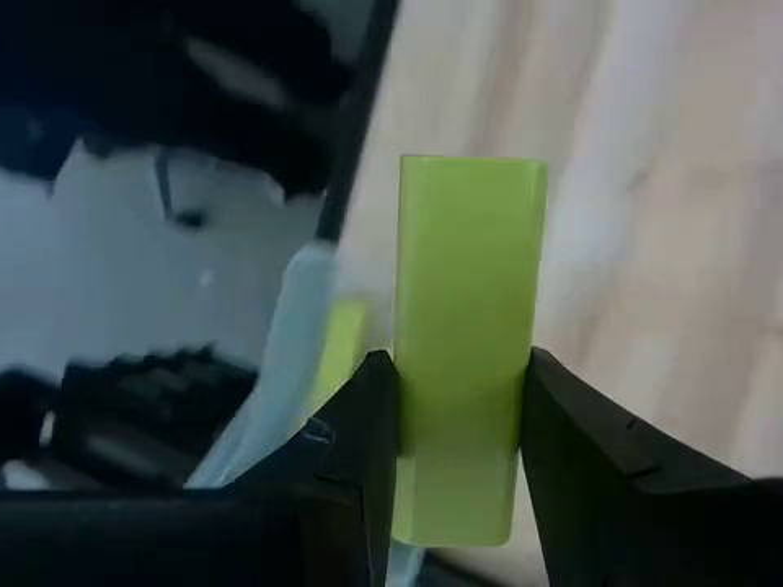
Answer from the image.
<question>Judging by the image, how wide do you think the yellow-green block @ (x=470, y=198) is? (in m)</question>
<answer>around 0.022 metres</answer>
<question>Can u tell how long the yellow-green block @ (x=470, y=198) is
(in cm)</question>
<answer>around 6.8 centimetres</answer>
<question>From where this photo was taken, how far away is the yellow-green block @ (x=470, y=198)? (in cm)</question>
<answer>around 8.4 centimetres</answer>
